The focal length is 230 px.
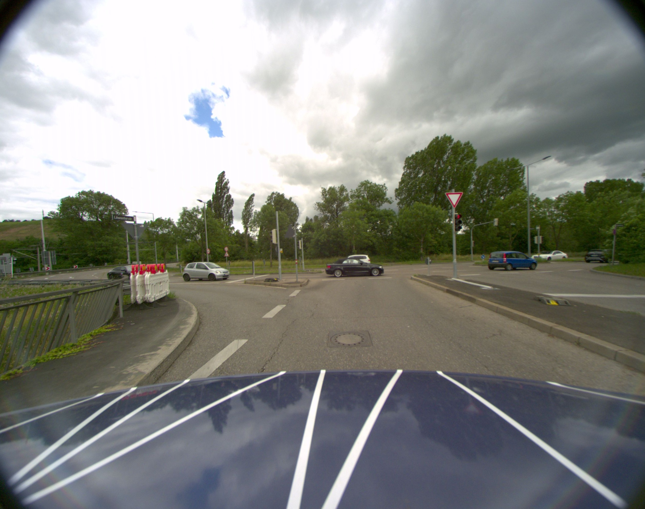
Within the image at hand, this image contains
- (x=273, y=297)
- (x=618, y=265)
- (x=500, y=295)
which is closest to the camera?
(x=500, y=295)

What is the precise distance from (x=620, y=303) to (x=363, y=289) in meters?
7.63

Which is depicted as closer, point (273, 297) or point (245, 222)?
point (273, 297)

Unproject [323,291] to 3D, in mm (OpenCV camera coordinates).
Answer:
(-20, 1635, 10811)

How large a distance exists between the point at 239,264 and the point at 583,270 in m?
42.9

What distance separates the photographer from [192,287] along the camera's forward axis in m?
14.4

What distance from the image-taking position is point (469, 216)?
57.6m

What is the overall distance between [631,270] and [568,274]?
2.37 metres

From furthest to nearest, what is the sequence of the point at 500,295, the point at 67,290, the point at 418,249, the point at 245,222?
the point at 245,222 > the point at 418,249 > the point at 67,290 > the point at 500,295

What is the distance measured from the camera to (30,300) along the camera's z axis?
9618 mm

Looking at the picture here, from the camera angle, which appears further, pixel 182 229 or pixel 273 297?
pixel 182 229

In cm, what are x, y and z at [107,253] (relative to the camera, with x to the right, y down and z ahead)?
(-7030, -124, 7365)

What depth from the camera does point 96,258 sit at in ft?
238

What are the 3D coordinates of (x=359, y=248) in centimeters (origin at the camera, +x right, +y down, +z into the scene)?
(746, -183, 4686)

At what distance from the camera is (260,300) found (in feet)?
29.6

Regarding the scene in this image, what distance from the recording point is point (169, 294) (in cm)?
877

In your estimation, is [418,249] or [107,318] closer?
[107,318]

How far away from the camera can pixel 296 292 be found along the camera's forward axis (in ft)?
34.6

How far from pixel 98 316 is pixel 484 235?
205 ft

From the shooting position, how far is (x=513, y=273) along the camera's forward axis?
15.1m

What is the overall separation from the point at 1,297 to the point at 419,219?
122 feet

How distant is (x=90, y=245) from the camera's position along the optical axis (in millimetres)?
69625

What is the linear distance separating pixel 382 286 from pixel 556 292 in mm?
6190
